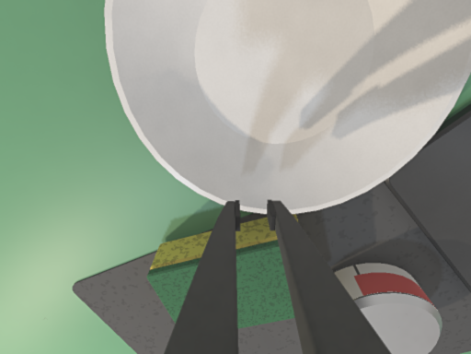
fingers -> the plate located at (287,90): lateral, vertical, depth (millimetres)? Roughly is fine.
19 right, 53 up and 30 forward
